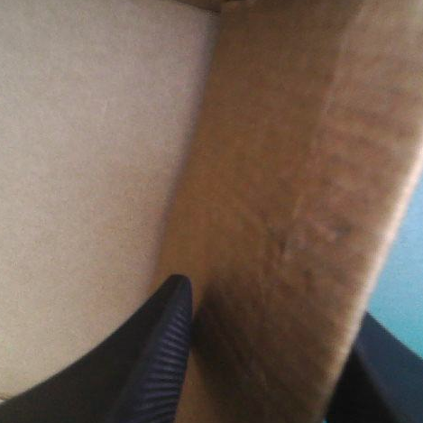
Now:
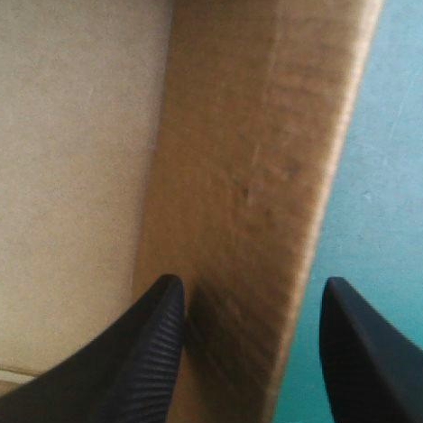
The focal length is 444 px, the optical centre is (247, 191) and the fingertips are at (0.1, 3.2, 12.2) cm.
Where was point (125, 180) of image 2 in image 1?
[136, 205]
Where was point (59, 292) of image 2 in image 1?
[59, 319]
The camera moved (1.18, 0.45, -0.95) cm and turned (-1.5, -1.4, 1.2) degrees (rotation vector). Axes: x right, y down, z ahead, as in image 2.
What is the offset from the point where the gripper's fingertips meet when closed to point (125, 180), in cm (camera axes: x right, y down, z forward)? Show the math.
Same point in image 1: (136, 205)
Lens distortion: small
With the camera's turn undone = (136, 205) rotated by (1.5, 1.4, -1.2) degrees = (148, 196)
Parallax in x = 148 − 125 = 23 px
Pixels from centre = 148 − 247 = -99 px
Depth = (focal length × move right − pixels from centre × move ahead) ÷ parallax = (444 × 1.18 − (-99) × (-0.95)) ÷ 23 = (523.92 − 94.05) ÷ 23 = 429.87 ÷ 23 = 18.7 cm
Right of the camera = (x − centre x) × depth ÷ focal length = (125 − 247) × 18.7 ÷ 444 = -5.1 cm
Down from the camera = (y − centre y) × depth ÷ focal length = (180 − 191) × 18.7 ÷ 444 = -0.5 cm
From the fingertips = (right, down, depth) − fingertips = (-5.1, -0.5, 18.7) − (0.1, 3.2, 12.2) = (-5.2, -3.7, 6.5) cm
Between the fingers? no
